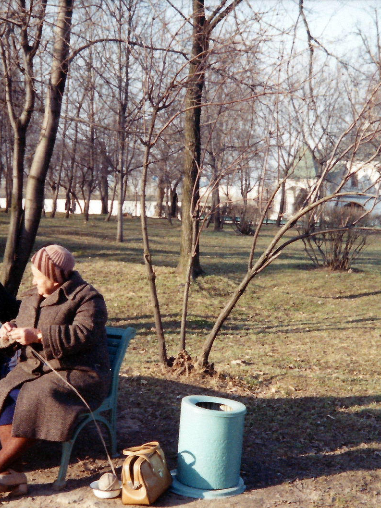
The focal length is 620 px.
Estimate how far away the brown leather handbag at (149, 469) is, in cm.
323.4
